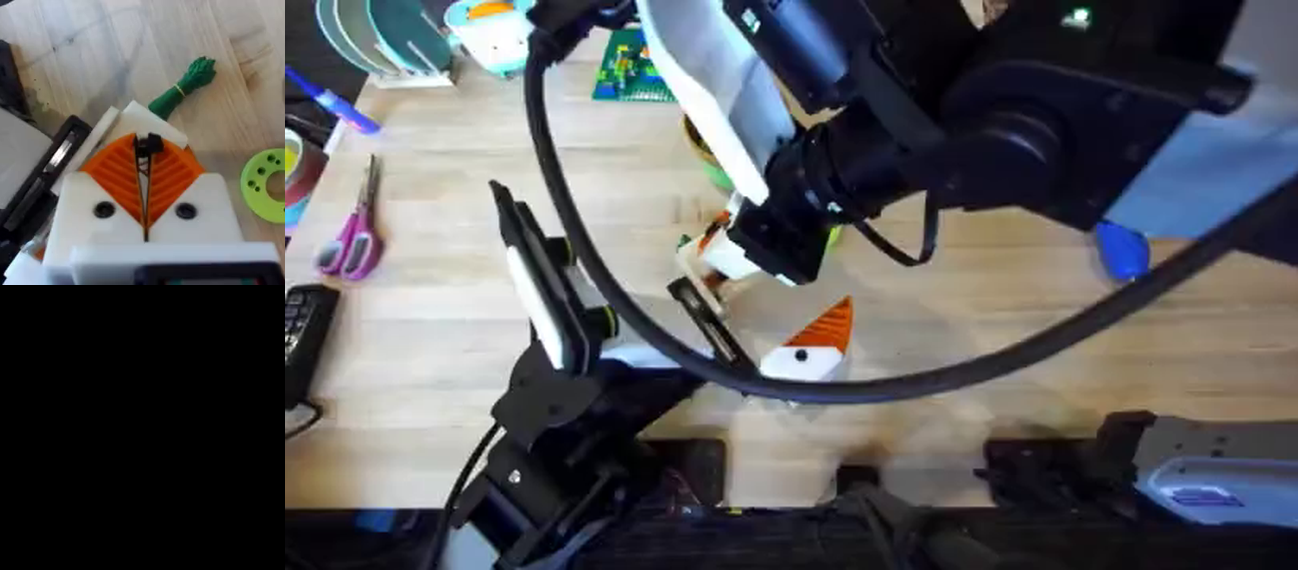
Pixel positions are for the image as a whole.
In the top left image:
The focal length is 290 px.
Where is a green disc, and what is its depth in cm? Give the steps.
Pixel: (278, 186)
Opposite edges: (280, 149), (280, 223)
Span in the image = 223 - 149 = 74 px
True span ≈ 8.6 cm
Distance from the camera = focal length · true span / span in the image = 290 · 8.6 / 74 = 33.7 cm
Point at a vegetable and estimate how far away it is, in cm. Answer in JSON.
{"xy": [182, 84], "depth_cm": 35.9}
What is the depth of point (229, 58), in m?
0.38
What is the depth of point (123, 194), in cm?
15.2
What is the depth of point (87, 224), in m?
0.13
